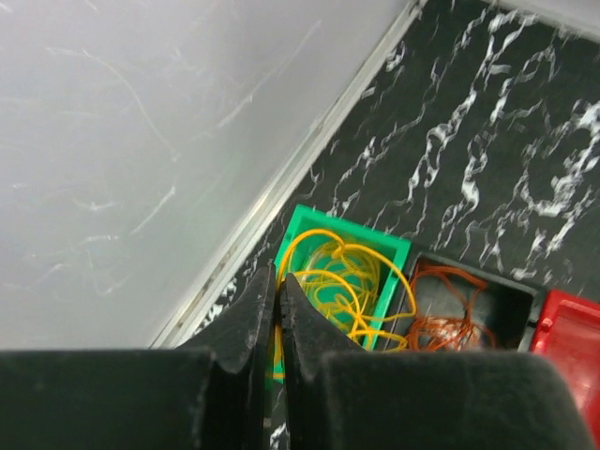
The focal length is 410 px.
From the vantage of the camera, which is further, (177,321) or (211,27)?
(177,321)

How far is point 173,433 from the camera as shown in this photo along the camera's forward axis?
2.9cm

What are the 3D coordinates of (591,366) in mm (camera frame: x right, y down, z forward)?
(282, 137, 399)

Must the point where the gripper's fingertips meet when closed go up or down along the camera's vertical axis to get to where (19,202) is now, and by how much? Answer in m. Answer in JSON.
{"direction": "up", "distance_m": 0.034}

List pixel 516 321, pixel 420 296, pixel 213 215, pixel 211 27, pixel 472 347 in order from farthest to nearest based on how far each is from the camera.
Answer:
1. pixel 213 215
2. pixel 420 296
3. pixel 472 347
4. pixel 516 321
5. pixel 211 27

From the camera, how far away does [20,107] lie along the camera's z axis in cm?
22.5

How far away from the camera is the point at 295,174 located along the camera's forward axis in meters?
0.518

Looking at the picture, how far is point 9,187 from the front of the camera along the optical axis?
0.809ft

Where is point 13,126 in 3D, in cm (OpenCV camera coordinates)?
(-16.7, -5.8, 22.7)

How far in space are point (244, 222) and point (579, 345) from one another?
15.53 inches

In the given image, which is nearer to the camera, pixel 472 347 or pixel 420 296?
pixel 472 347

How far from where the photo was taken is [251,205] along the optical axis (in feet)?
1.761

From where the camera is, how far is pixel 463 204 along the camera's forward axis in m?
0.465

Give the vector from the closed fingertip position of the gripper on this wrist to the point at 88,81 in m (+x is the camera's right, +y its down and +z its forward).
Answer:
(-0.126, -0.111, 0.102)

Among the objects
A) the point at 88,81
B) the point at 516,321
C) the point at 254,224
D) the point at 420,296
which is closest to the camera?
the point at 88,81

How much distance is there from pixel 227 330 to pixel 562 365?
0.436m

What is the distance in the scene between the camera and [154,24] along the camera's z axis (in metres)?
0.268

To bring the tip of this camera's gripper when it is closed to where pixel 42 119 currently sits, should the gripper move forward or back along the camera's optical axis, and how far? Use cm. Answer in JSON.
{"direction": "forward", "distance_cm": 9.1}

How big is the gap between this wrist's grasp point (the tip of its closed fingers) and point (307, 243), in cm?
30.7

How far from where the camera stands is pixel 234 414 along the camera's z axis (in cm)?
5.1

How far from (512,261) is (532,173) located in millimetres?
101

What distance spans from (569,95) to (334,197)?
0.289 m

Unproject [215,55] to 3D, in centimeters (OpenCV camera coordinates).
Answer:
(-7.0, -13.9, 33.2)

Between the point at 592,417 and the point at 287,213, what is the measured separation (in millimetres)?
372

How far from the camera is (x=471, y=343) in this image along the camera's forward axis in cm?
42.2

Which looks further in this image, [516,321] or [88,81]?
[516,321]

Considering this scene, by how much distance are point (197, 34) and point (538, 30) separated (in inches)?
16.60
